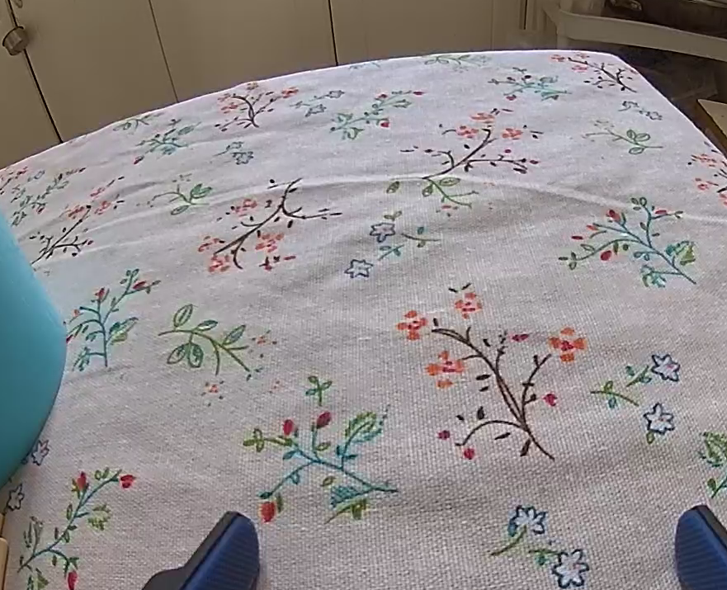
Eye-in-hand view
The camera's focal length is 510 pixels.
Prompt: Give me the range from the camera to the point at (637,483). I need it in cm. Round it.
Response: 10 centimeters from the camera.

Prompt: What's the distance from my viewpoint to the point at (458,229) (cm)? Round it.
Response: Around 18 centimeters.

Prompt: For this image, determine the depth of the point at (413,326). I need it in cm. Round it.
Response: 15 centimeters.

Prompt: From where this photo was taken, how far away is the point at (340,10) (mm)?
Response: Its depth is about 879 millimeters.

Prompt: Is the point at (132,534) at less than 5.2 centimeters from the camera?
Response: Nope

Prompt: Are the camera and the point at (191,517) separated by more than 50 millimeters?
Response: Yep

